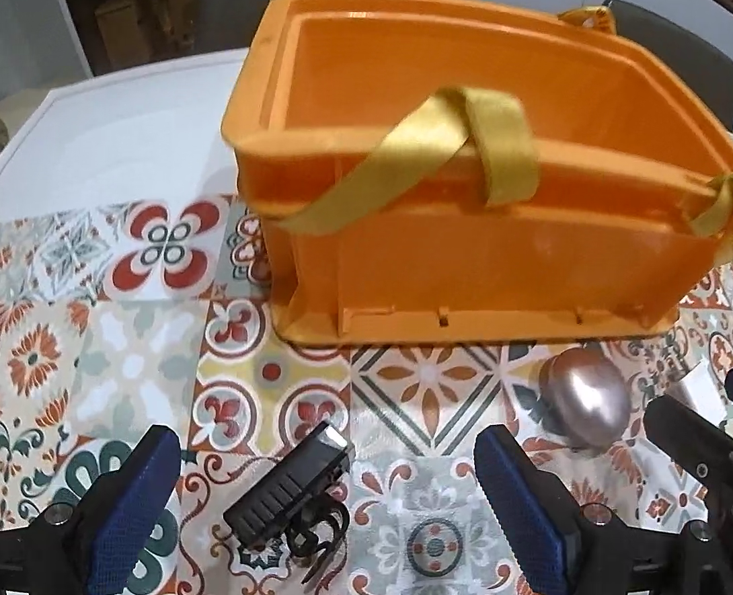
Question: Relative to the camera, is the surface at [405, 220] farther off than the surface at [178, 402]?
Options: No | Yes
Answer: No

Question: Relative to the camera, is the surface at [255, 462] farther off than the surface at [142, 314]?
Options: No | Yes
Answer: No

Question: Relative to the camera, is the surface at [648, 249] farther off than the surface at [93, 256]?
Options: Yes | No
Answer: No

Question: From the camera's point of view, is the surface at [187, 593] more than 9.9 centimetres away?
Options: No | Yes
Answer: Yes

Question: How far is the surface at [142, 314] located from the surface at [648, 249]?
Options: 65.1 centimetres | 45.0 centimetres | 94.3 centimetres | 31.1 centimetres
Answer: 31.1 centimetres

